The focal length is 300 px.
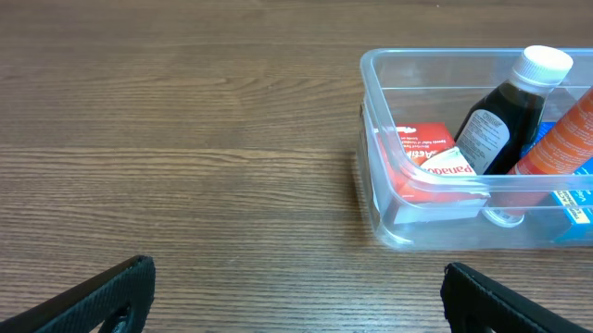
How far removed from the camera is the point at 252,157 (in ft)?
0.949

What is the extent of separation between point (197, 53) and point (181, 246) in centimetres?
28.9

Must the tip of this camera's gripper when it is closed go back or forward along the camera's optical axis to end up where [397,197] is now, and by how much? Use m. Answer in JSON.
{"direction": "forward", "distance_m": 0.088}

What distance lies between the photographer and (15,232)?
0.760 ft

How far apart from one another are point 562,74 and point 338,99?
202 millimetres

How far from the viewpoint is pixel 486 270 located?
22.2 centimetres

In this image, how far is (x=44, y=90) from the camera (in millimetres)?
351

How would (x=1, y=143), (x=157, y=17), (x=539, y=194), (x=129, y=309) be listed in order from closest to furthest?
1. (x=129, y=309)
2. (x=539, y=194)
3. (x=1, y=143)
4. (x=157, y=17)

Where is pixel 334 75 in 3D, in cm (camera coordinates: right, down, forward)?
(4.6, -11.8, 38.5)

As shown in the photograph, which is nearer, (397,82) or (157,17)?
(397,82)

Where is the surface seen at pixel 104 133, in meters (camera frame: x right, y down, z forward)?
(-0.198, -0.035, 0.305)

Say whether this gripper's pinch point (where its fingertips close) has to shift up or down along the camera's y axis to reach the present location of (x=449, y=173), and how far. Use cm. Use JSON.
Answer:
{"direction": "up", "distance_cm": 2.9}

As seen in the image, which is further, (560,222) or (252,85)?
(252,85)

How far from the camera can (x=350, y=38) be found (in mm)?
450

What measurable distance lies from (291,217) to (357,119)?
0.143 metres

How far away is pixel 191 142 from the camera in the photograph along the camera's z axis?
0.985 feet

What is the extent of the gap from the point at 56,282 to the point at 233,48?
0.337m

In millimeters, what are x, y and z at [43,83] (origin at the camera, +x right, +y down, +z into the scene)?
(-308, -101, 359)

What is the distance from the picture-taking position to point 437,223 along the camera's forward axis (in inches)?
7.81

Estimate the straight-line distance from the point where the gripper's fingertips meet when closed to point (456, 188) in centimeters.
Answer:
10.4

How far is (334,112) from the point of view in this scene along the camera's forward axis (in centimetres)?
33.7

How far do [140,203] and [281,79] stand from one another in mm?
219

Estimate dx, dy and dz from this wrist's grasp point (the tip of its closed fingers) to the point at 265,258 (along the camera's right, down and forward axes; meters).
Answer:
(-0.024, 0.034, 0.129)

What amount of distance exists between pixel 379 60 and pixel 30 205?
0.307m

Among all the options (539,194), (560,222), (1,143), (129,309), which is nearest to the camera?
(129,309)

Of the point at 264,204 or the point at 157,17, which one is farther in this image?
the point at 157,17

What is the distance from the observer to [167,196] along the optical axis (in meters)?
0.257
